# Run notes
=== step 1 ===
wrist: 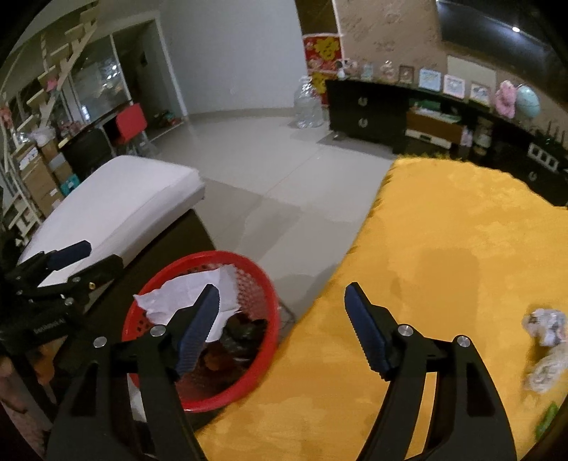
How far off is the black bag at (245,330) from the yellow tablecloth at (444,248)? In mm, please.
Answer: The actual distance between the yellow tablecloth at (444,248) and the black bag at (245,330) is close to 269 mm.
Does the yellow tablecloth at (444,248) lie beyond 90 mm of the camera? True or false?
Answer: true
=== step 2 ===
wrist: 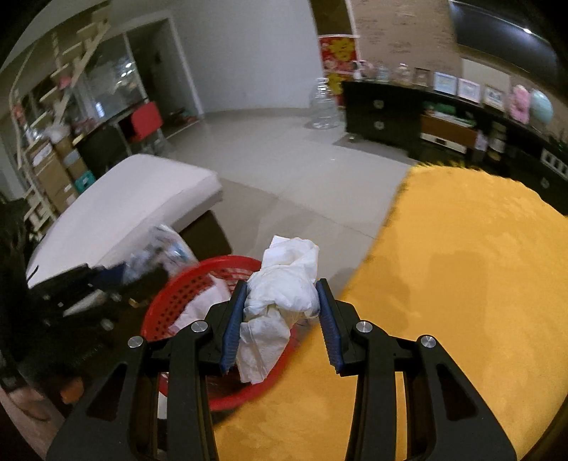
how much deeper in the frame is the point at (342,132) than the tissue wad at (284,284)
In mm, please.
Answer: Behind the tissue wad at (284,284), at a greater camera distance, sits the point at (342,132), by 1396 mm.
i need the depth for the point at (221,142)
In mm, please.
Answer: The distance from the camera to the point at (221,142) is 1924 mm.
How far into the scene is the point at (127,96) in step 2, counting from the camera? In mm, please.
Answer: The camera is separated from the point at (127,96) in step 2 by 2163 mm.
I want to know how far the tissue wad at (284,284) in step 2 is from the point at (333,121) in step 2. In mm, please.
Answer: distance from the tissue wad at (284,284) in step 2 to the point at (333,121) in step 2 is roughly 1811 mm
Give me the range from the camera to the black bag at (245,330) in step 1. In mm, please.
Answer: From where the picture was taken, the black bag at (245,330) in step 1 is about 227 mm away.
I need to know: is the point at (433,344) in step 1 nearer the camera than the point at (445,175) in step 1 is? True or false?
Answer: true
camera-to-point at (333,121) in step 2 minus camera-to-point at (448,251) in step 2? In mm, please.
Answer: With the point at (448,251) in step 2 set to zero depth, the point at (333,121) in step 2 sits at 1356 mm.
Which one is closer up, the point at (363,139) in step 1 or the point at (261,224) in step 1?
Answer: Comparing the point at (363,139) in step 1 and the point at (261,224) in step 1, the smaller distance from the camera belongs to the point at (261,224) in step 1.
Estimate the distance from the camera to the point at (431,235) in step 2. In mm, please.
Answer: The distance between the lens and the point at (431,235) in step 2 is 261 mm.
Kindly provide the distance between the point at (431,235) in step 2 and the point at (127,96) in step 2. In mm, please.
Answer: From the point at (431,235) in step 2 to the point at (127,96) in step 2 it is 3779 mm.
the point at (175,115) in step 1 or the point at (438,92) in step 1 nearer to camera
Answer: From the camera's viewpoint, the closer of the point at (175,115) in step 1 and the point at (438,92) in step 1 is the point at (438,92) in step 1.
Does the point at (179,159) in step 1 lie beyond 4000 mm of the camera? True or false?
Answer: false
